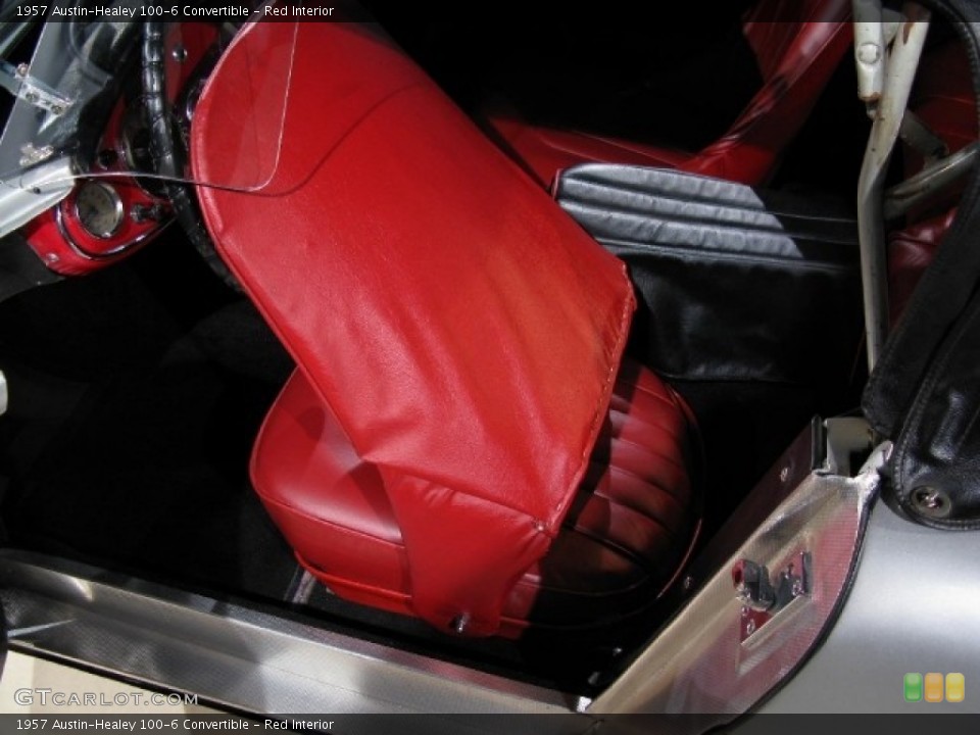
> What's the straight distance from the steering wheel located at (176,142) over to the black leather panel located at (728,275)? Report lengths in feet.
It comes to 2.5 ft.
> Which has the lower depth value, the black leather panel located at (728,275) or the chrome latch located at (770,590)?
The chrome latch is closest.
